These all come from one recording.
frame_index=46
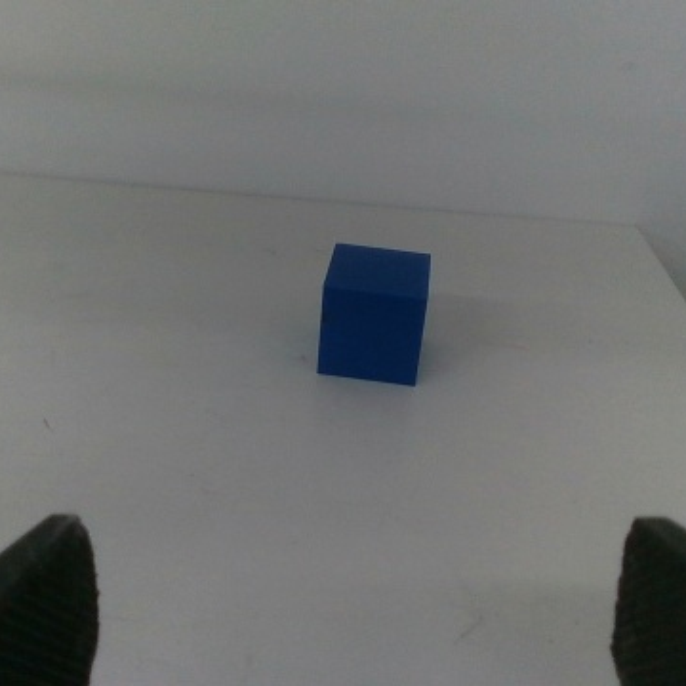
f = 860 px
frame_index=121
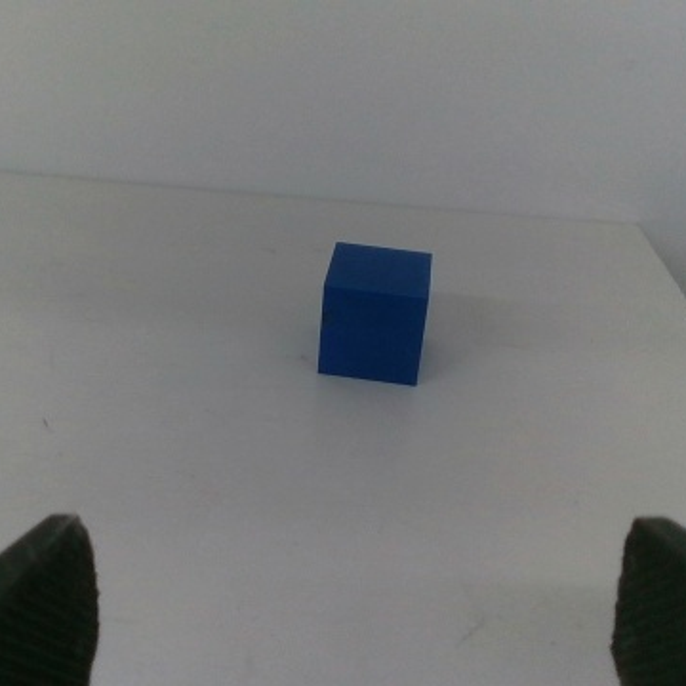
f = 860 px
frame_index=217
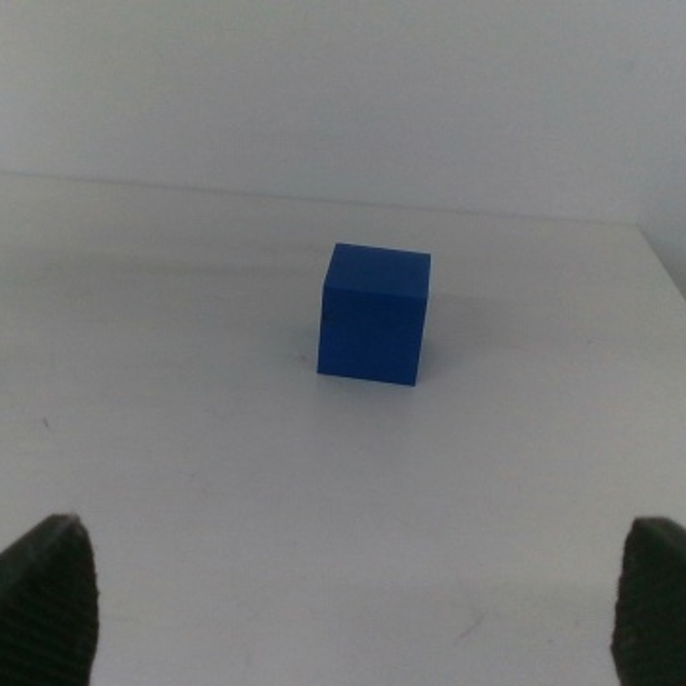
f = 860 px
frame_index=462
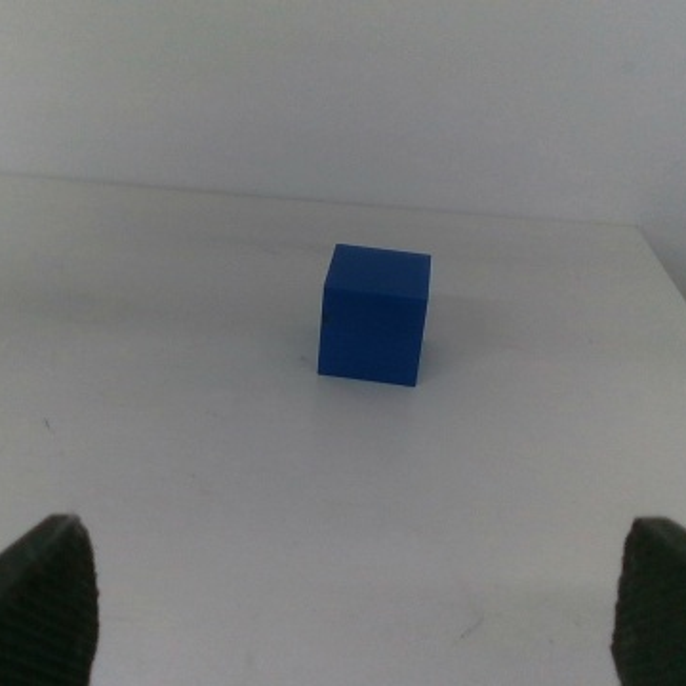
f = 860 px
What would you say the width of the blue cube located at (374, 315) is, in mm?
51 mm.
